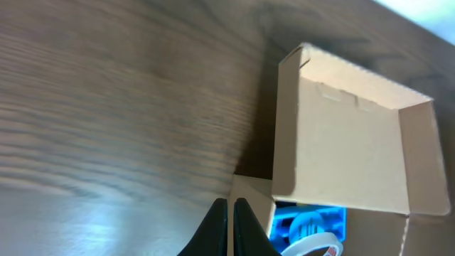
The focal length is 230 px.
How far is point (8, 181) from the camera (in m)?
0.217
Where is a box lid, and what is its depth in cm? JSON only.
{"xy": [341, 143], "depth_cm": 24.6}
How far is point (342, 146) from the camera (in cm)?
24.6
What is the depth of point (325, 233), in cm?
27.9
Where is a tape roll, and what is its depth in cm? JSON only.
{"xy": [313, 244], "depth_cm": 26.2}
